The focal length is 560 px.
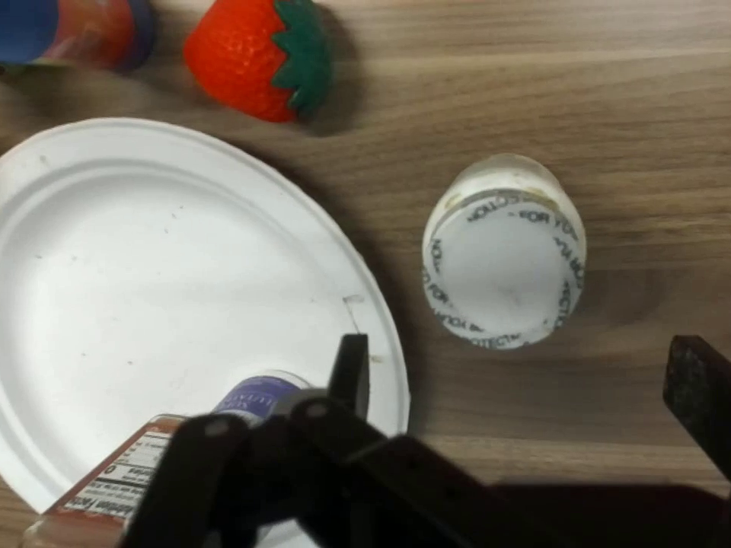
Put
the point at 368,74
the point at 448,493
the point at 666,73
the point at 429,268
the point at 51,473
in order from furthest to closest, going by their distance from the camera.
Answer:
the point at 51,473 > the point at 368,74 > the point at 666,73 > the point at 429,268 > the point at 448,493

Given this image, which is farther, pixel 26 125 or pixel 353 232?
pixel 26 125

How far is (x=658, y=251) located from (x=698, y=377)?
8.1 cm

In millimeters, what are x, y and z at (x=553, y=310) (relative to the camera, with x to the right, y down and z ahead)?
(46, 9, 134)

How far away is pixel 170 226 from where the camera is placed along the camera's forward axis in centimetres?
24.8

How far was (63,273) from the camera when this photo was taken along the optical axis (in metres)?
0.267

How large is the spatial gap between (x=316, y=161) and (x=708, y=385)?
0.158 meters

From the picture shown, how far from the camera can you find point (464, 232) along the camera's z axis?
134 mm

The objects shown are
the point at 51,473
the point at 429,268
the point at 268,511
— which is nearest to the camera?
the point at 268,511

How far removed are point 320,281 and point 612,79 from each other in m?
0.133

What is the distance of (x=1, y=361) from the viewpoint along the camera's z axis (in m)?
0.282

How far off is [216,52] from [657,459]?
23.0 cm

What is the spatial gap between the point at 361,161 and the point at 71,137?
0.111 meters

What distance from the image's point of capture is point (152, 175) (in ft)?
0.773

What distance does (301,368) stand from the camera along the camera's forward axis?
25.2 cm

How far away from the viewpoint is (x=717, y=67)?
181 mm

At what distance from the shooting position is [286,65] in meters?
0.180

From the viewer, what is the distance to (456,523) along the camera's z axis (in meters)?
0.077

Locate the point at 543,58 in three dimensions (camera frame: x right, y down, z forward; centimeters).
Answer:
(6.3, -7.6, 19.4)

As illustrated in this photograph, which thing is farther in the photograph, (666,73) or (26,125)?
(26,125)

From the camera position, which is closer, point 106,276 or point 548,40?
point 548,40

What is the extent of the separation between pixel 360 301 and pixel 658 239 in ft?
0.376

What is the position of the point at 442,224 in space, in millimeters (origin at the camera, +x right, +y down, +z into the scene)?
(19, -12, 136)
